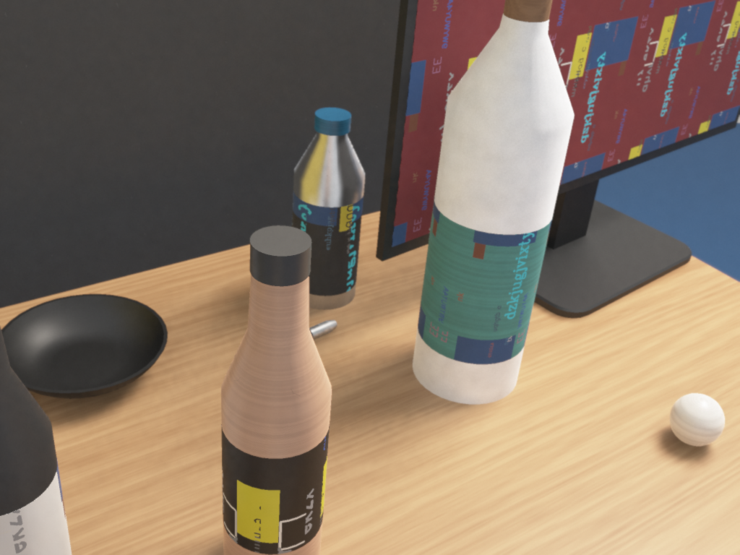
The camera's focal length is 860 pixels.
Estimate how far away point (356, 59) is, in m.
1.031
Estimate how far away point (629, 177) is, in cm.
267.3
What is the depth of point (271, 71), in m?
0.971
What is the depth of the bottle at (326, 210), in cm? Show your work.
Physical span ≈ 18.2 cm
Endpoints: (321, 309), (333, 107)
Span in the image = sqrt((333 - 321)^2 + (309 - 107)^2) = 202 px
Depth = focal length * physical span / span in the image = 860 * 18.2 / 202 = 77.5 cm
